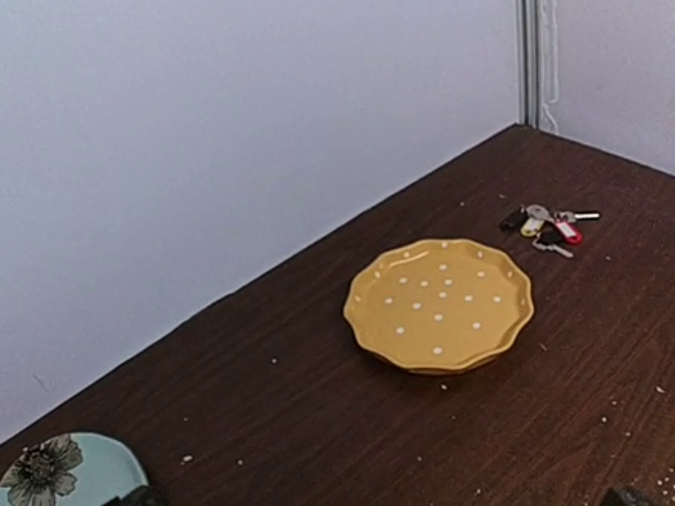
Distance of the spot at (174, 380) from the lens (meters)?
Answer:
about 0.535 meters
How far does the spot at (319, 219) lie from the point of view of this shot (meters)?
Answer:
about 0.688 meters
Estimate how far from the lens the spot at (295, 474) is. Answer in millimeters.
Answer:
about 421 millimeters
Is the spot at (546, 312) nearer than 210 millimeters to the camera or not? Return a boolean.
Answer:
false
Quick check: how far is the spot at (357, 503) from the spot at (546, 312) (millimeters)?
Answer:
about 277 millimeters
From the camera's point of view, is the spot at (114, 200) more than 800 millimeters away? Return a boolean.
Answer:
false
